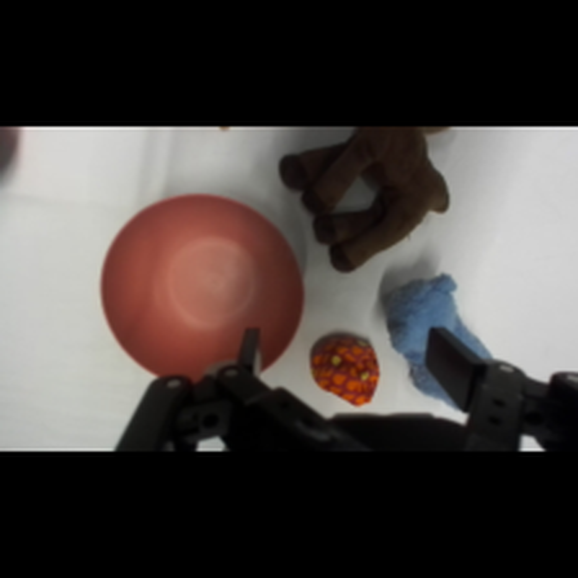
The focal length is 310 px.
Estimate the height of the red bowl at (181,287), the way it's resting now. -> approximately 2.2 inches
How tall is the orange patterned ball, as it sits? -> approximately 2.2 inches
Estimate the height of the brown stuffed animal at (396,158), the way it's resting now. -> approximately 2.1 inches
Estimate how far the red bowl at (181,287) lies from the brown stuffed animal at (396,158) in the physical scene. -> approximately 9.4 inches
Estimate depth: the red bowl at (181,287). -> approximately 13.0 inches
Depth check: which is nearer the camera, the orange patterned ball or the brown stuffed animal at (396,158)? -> the brown stuffed animal
